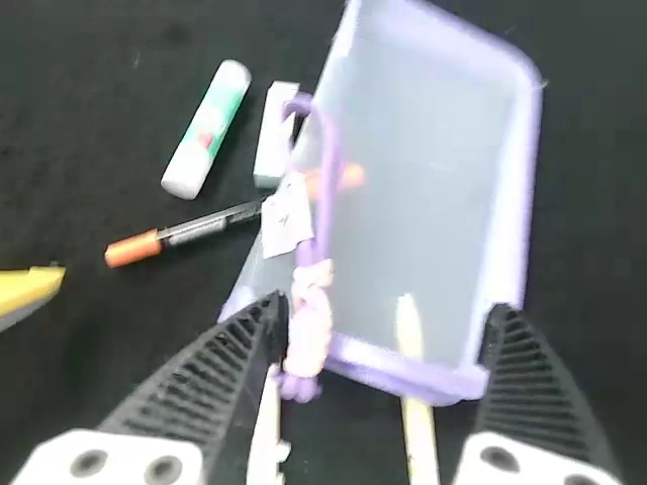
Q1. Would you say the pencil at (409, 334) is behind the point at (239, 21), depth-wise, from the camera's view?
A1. nope

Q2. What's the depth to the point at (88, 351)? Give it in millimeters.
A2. 222 millimeters

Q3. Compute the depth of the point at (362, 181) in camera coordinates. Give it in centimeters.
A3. 26.1 centimeters

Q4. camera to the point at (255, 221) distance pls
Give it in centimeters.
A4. 25.1 centimeters

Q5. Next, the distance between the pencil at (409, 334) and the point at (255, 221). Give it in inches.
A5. 4.0 inches

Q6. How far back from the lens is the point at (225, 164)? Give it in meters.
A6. 0.265 meters

